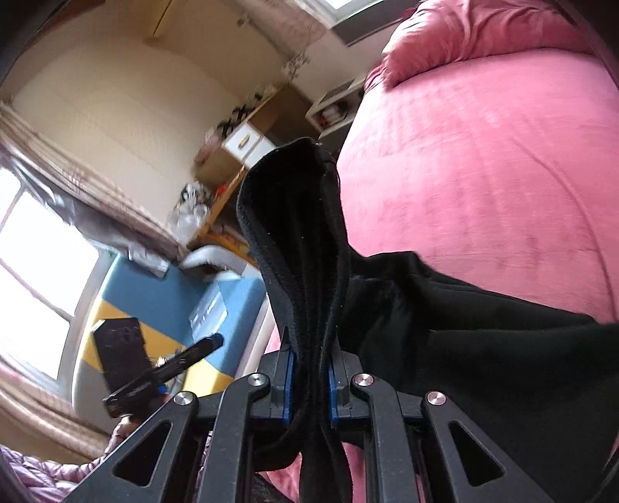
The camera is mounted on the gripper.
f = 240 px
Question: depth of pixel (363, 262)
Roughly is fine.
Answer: roughly 309 millimetres

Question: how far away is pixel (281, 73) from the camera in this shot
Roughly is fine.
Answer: roughly 1464 millimetres

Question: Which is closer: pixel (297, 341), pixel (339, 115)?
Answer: pixel (297, 341)

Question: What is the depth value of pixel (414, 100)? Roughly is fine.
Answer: roughly 523 millimetres

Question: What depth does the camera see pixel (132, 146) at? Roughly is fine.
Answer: roughly 1186 millimetres

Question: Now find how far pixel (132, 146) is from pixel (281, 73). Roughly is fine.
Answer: roughly 1307 millimetres

